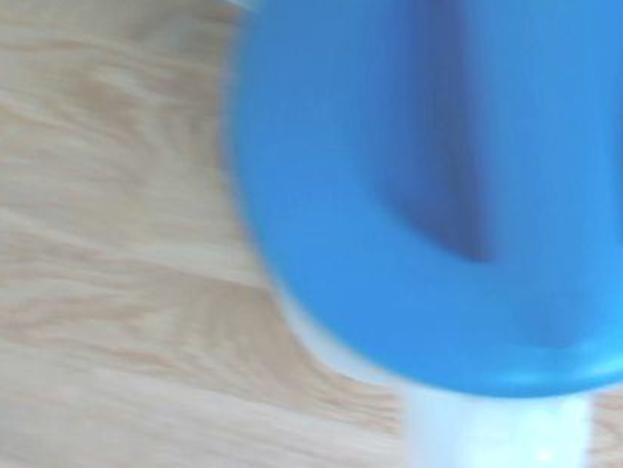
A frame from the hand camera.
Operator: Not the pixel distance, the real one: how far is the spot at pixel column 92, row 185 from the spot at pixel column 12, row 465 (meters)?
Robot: Roughly 0.13 meters in a straight line.
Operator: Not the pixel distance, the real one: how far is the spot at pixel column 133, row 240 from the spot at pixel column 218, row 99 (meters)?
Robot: Roughly 0.08 meters in a straight line.
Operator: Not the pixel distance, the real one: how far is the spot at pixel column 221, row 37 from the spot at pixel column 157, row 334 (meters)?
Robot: Roughly 0.15 meters in a straight line.
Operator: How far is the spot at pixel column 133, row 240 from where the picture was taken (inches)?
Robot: Approximately 17 inches.
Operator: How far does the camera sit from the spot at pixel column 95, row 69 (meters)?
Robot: It's about 0.44 meters away.
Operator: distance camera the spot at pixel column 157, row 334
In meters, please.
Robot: 0.42 meters or so.
